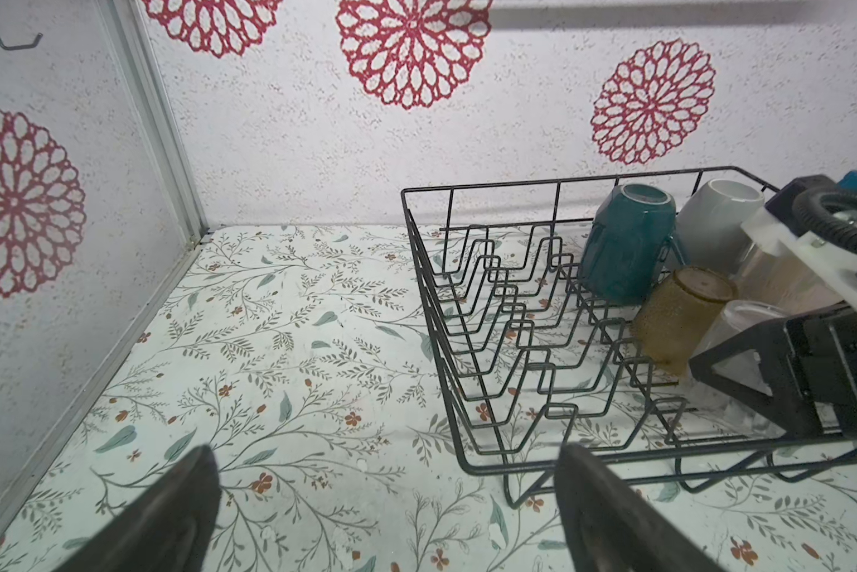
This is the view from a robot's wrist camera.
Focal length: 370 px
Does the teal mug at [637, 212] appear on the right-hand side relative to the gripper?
Yes
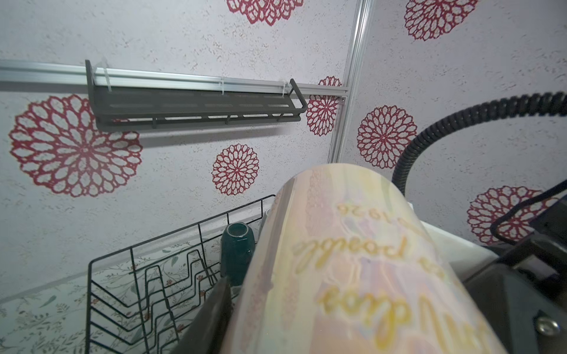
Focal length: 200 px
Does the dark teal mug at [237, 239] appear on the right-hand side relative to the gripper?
No
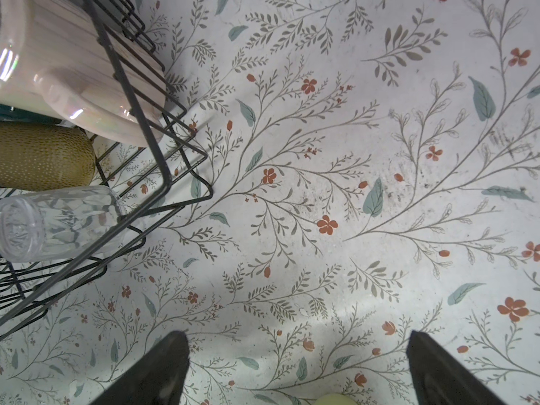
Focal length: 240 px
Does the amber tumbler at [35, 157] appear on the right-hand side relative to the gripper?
No
